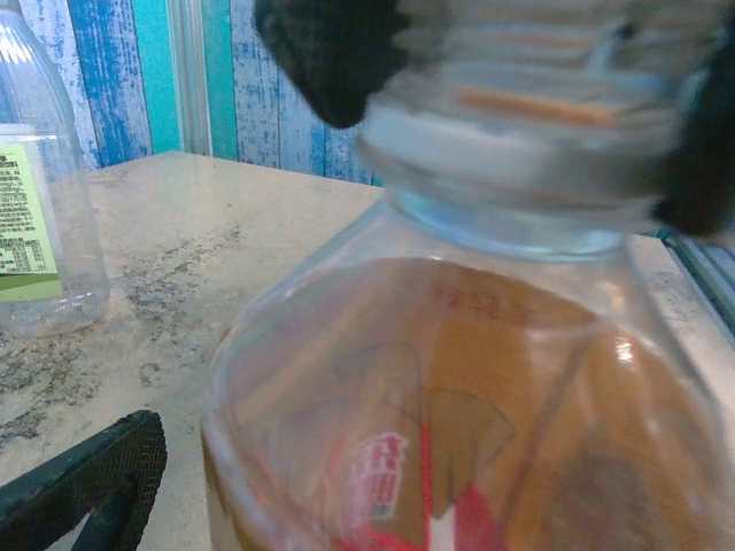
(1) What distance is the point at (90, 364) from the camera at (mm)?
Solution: approximately 256 millimetres
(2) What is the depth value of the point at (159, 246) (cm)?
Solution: approximately 40.1 centimetres
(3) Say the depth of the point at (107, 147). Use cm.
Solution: approximately 61.6 centimetres
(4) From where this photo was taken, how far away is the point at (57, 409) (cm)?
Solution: approximately 22.4 centimetres
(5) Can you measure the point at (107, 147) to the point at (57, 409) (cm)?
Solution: approximately 50.6 centimetres
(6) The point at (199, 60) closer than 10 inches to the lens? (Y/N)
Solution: N
